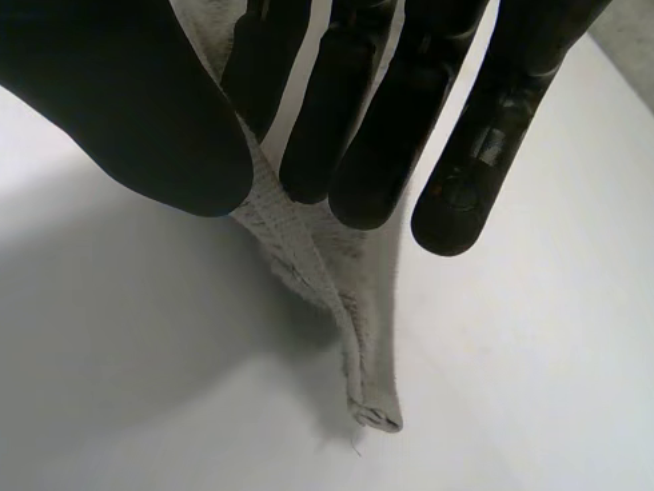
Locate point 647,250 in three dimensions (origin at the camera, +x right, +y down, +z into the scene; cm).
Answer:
(23.3, 0.3, 39.9)

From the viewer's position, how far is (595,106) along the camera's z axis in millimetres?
502

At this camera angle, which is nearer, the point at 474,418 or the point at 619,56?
the point at 474,418

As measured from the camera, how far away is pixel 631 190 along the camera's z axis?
0.445 m

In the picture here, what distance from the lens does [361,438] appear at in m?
0.182

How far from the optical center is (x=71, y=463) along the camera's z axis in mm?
134

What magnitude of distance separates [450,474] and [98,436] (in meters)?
0.126

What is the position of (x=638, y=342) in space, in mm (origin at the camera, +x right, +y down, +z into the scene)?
(183, 57, 321)

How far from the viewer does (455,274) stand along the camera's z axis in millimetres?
255

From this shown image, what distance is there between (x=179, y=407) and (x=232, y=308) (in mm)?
38

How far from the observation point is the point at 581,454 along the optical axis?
246mm

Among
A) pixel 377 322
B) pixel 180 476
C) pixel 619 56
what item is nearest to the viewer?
pixel 180 476

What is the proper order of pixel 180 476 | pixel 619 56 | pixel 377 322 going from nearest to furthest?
1. pixel 180 476
2. pixel 377 322
3. pixel 619 56

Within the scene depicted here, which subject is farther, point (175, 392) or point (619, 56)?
point (619, 56)

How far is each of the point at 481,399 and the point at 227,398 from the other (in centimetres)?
11.4

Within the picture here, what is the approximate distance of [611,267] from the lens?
0.348 meters

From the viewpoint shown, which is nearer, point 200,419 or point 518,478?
point 200,419

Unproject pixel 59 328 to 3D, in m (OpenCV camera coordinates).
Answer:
(-0.078, 0.024, 0.147)

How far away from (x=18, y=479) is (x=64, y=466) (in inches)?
0.44

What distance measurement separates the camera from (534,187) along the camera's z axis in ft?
1.126

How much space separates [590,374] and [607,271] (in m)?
0.091

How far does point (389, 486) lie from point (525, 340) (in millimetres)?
114

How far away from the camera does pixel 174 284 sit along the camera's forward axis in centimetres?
17.0
